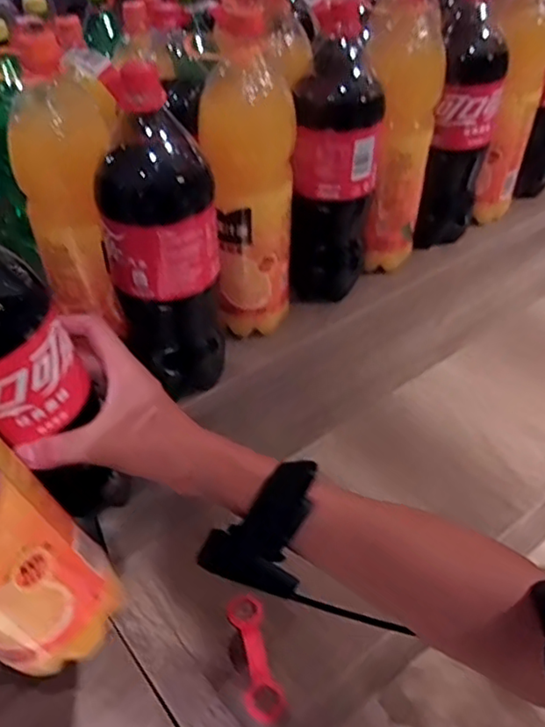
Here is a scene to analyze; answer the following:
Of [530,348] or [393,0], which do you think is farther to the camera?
[530,348]

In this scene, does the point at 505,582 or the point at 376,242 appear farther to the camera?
the point at 376,242

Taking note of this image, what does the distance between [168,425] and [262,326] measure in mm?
336

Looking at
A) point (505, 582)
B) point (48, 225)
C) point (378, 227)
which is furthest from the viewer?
point (378, 227)

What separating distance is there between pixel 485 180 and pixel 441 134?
14.5 cm

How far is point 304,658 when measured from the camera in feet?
2.276

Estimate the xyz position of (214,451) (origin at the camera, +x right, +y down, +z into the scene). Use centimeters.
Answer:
(-4.0, 6.1, 41.8)

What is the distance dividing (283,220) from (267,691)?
49.6cm

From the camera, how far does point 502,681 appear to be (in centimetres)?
40.2

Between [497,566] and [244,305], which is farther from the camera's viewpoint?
[244,305]

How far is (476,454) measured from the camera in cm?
88.0

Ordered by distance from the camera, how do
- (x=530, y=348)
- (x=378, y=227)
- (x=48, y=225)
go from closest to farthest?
(x=48, y=225) < (x=378, y=227) < (x=530, y=348)

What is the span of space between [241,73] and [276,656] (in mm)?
589

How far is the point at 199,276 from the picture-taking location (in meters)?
0.563

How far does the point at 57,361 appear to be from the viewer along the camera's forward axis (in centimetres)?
38.1

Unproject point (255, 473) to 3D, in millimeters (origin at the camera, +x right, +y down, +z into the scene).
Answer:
(-12, 77, 424)

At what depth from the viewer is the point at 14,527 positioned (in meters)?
0.334

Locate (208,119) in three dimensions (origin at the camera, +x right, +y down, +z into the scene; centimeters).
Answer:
(-6.2, -23.2, 59.8)

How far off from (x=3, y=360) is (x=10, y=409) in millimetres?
32

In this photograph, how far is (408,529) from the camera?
0.419 meters

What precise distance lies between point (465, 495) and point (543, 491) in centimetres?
10.8

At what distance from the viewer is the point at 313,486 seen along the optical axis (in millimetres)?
430

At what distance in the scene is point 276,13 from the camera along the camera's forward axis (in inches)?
27.21
